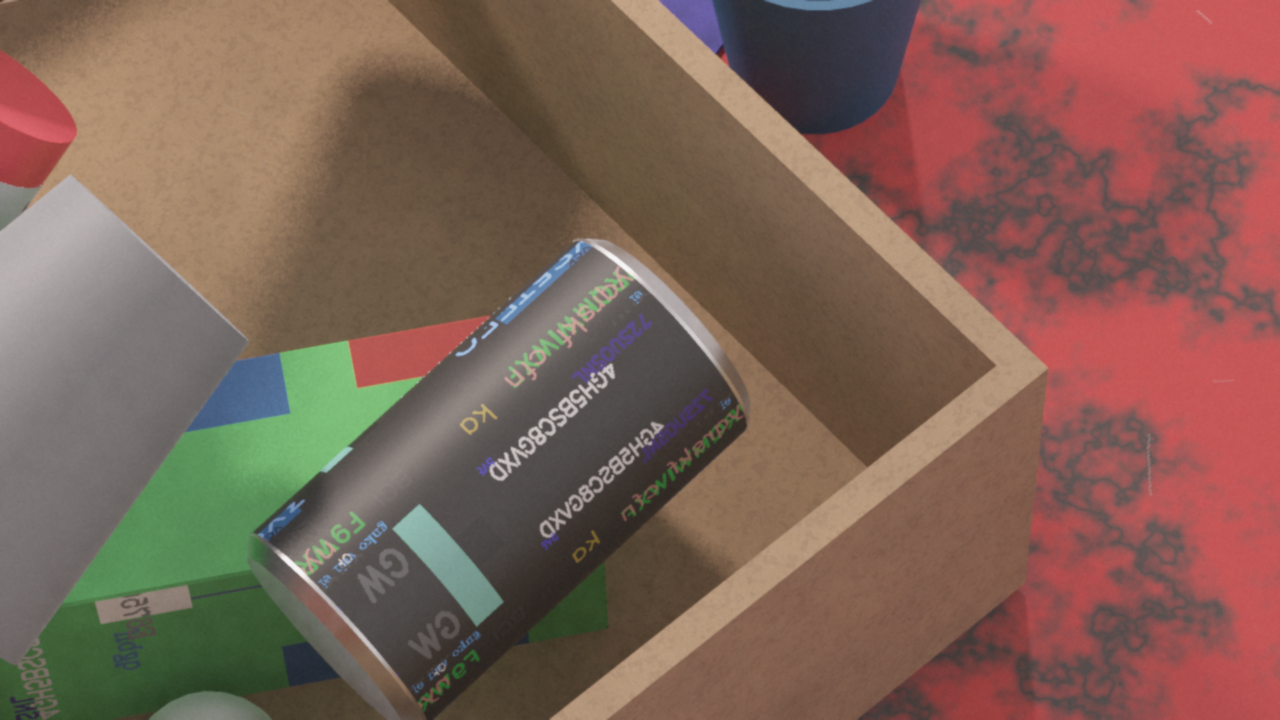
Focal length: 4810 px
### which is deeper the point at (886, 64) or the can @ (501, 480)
the point at (886, 64)

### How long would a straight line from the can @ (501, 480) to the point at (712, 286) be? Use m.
0.17 meters

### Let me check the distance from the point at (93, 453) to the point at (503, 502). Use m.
0.10 meters

